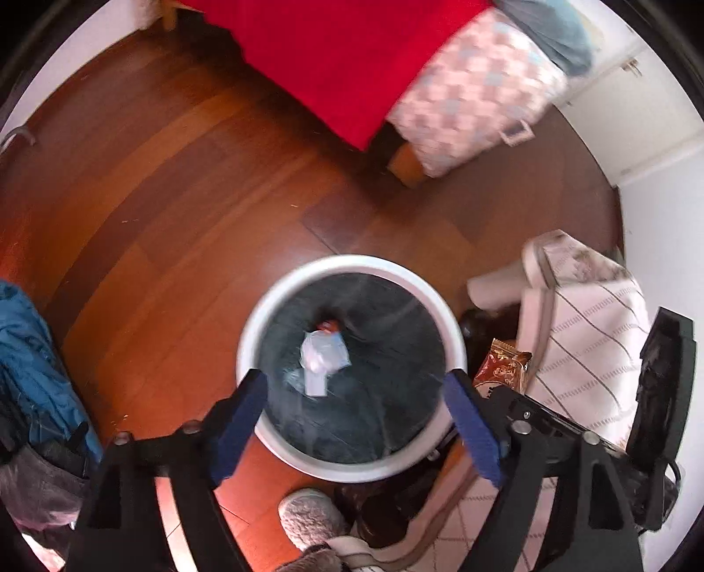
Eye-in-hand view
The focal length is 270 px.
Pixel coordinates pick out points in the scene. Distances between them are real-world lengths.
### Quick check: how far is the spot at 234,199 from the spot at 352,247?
28.2 centimeters

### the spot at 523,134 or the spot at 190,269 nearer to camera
the spot at 523,134

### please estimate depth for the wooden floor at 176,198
47.5 centimeters

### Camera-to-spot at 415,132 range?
40.9 centimeters

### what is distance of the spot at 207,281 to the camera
47.9 centimeters

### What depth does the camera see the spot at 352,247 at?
57.2 centimeters

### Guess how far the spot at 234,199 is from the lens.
51.4 centimeters

